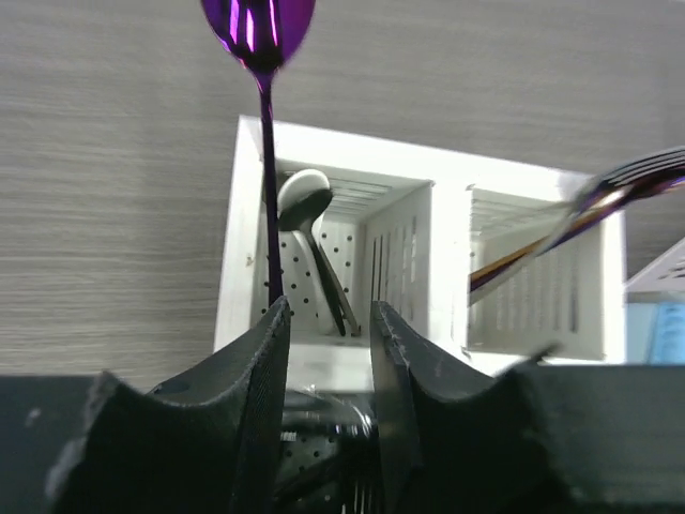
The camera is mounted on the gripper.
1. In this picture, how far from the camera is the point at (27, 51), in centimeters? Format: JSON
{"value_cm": 27}
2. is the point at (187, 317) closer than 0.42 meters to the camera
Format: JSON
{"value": true}
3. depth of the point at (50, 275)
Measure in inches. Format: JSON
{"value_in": 10}
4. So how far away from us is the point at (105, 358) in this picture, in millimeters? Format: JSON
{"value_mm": 259}
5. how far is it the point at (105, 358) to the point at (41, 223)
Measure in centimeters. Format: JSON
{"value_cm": 9}
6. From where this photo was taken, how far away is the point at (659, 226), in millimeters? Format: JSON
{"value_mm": 379}
